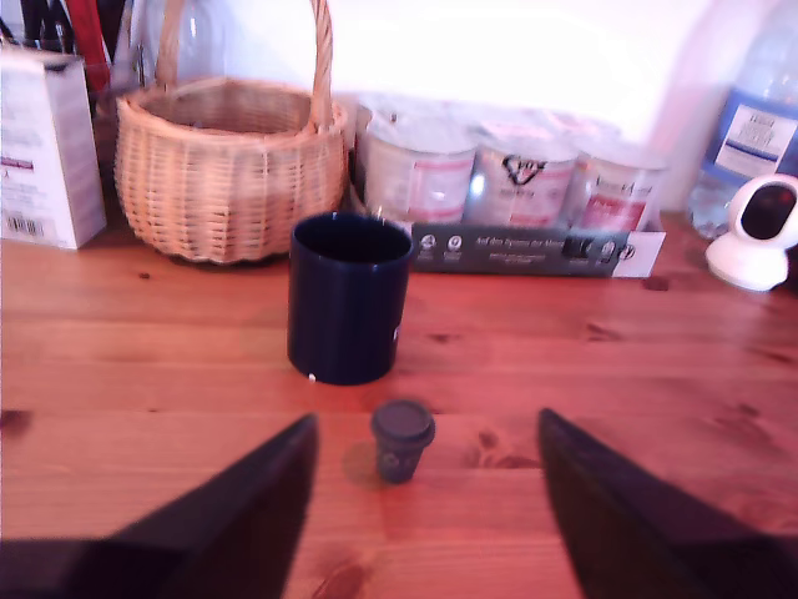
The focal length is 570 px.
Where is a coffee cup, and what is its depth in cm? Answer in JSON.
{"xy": [350, 298], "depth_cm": 35.3}
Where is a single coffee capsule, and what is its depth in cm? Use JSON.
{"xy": [402, 439], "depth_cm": 30.1}
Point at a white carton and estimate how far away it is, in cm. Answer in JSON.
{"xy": [44, 142], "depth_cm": 43.8}
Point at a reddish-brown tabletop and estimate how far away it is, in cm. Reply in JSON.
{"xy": [648, 376], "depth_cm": 45.1}
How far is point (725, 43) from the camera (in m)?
0.673
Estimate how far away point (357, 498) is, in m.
0.314
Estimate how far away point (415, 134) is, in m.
0.516
